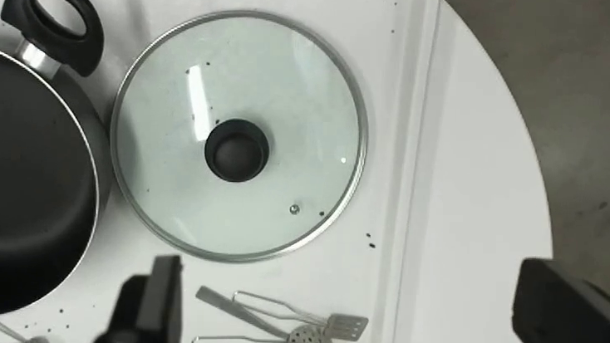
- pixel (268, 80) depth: 58.4 cm
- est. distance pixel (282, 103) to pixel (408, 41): 12.5 cm
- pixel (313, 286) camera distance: 64.5 cm
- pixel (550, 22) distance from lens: 133.5 cm
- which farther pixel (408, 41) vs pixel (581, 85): pixel (581, 85)
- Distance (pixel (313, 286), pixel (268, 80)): 22.1 cm
